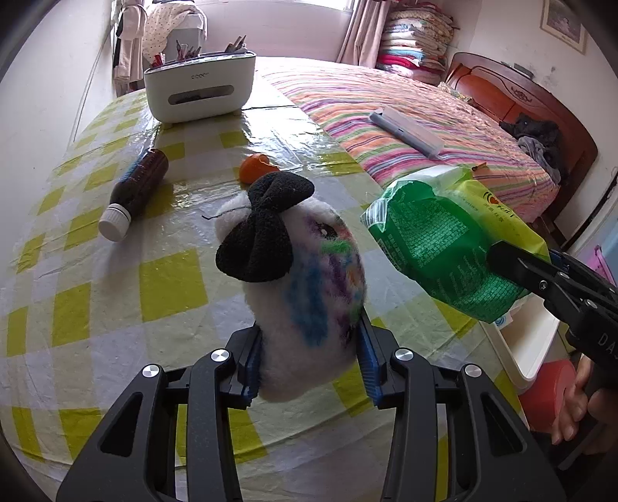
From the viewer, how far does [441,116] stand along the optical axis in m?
0.657

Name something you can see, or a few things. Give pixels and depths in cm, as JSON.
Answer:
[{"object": "white organiser box", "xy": [201, 89], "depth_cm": 29.1}, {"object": "orange peel", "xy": [254, 172], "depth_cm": 23.1}, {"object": "table", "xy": [169, 277], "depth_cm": 16.7}, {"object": "white plush toy", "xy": [306, 289], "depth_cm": 8.7}, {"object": "bag", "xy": [444, 247], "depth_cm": 10.9}, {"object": "brown bottle", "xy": [135, 190], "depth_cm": 17.9}]

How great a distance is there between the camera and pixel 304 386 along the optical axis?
0.273ft

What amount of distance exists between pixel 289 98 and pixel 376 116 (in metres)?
0.258

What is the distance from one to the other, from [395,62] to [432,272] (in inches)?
110.88

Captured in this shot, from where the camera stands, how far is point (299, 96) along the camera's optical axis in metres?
0.516

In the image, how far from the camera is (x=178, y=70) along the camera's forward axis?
0.807 feet

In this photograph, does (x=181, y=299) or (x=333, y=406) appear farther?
(x=181, y=299)

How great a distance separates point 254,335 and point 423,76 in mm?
2761

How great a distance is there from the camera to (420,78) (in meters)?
1.759

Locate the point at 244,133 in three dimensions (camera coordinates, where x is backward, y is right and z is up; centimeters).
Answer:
(-33.0, -10.3, 18.9)

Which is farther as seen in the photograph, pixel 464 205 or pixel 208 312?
pixel 208 312

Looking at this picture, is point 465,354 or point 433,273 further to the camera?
point 465,354

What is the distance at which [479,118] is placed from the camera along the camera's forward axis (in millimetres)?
1077

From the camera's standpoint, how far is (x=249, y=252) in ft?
0.281

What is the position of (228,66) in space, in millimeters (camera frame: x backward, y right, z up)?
(-282, -133, 305)

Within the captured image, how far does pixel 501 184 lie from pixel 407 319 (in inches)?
21.76

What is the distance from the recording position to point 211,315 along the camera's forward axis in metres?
0.156
